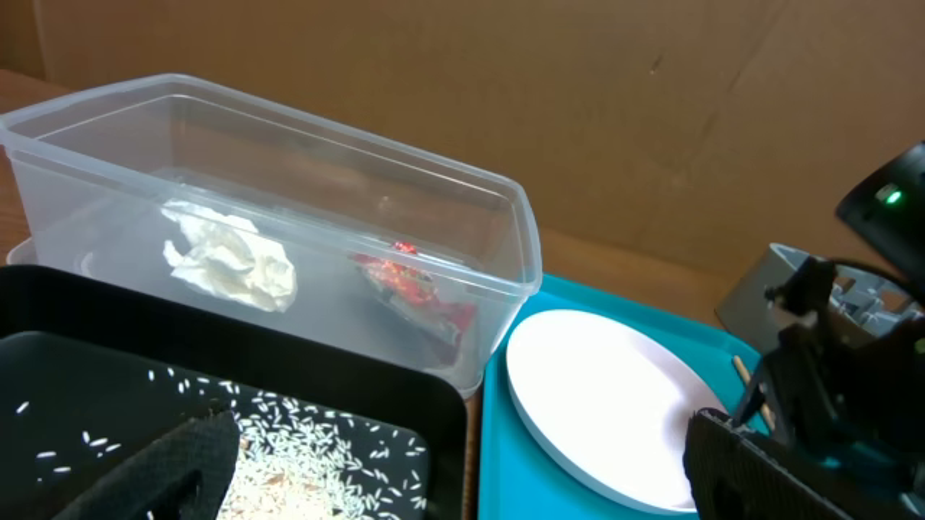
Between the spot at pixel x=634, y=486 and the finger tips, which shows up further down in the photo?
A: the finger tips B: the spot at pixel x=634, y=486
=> B
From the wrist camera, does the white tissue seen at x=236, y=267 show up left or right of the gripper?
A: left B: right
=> A
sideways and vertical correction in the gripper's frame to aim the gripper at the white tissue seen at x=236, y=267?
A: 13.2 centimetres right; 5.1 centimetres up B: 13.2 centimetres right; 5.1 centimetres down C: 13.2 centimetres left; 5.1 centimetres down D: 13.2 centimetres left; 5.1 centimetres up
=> C
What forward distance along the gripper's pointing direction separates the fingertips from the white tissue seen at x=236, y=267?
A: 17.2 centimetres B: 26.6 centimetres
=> A
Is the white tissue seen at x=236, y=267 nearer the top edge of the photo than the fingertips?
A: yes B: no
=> A
